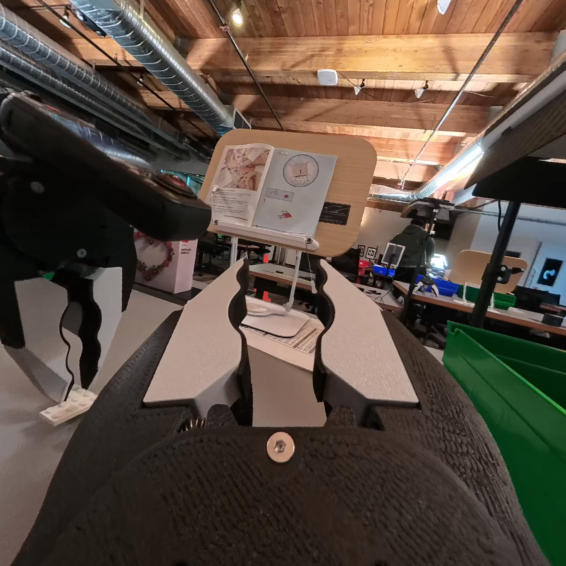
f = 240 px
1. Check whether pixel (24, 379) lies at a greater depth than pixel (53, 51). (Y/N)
N.
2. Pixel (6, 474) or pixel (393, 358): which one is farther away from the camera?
Pixel (6, 474).
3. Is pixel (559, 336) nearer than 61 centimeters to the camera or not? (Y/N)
N.
